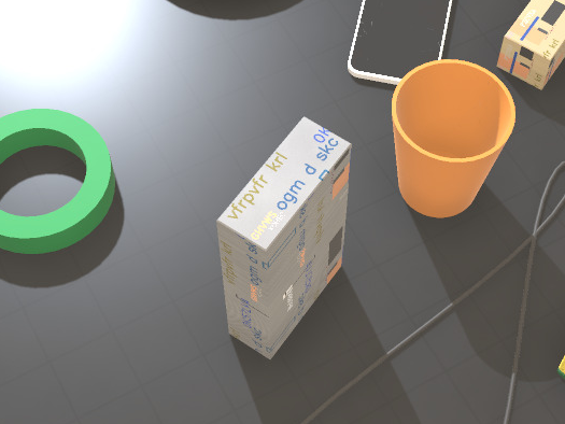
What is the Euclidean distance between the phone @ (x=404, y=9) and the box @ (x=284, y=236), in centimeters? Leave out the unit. 34.0
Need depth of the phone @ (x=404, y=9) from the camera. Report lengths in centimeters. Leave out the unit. 96.3
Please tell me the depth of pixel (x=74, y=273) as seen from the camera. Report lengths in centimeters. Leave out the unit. 85.4
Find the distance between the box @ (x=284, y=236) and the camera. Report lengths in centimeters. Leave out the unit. 69.3
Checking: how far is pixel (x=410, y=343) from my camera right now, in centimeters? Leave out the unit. 82.5
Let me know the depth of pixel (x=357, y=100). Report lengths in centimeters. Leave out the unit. 92.8
